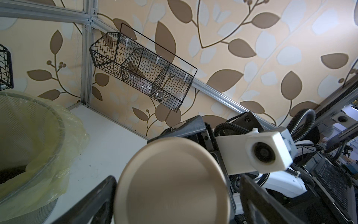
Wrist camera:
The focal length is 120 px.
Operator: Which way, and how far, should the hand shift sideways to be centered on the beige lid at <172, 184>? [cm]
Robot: 0.4 cm to the left
